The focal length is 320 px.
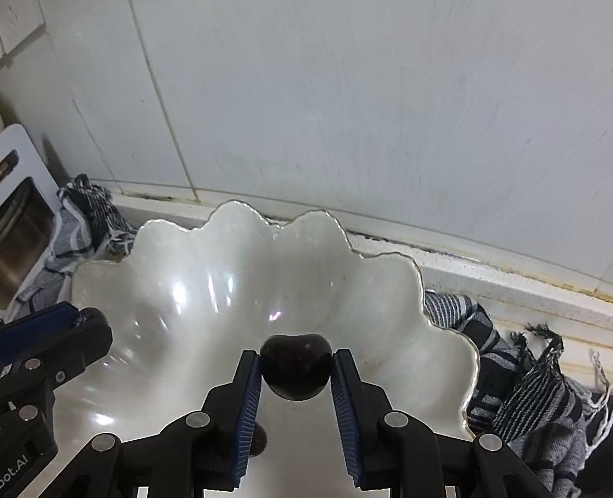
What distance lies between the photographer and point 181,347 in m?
0.212

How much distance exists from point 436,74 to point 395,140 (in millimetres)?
47

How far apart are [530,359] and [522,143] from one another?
143 millimetres

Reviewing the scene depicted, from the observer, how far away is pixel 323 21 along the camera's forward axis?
12.6 centimetres

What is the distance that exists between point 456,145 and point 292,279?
0.134 m

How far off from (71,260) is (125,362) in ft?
0.481

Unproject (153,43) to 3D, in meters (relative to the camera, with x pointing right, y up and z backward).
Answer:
(-0.095, 0.132, -0.156)

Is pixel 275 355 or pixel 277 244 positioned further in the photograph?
pixel 277 244

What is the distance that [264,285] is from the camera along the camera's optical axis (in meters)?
0.221

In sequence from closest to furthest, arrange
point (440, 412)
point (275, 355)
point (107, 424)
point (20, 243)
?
point (275, 355)
point (440, 412)
point (107, 424)
point (20, 243)

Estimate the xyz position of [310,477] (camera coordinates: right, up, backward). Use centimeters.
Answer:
(0.3, -13.4, -15.4)

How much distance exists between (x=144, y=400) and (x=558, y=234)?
0.995 ft

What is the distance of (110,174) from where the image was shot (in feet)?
0.906

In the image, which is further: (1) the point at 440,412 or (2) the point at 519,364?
(2) the point at 519,364

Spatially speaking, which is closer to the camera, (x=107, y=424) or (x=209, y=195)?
(x=107, y=424)

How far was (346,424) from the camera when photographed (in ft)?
0.273

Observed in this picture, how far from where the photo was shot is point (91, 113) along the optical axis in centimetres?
21.6

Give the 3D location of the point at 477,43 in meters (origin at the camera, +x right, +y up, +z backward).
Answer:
(0.078, 0.094, -0.108)

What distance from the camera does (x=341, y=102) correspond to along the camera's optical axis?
0.160m

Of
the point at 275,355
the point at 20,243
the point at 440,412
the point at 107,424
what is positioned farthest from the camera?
the point at 20,243

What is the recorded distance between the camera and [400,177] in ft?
0.603

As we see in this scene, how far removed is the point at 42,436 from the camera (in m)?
0.056

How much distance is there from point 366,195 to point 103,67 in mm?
216
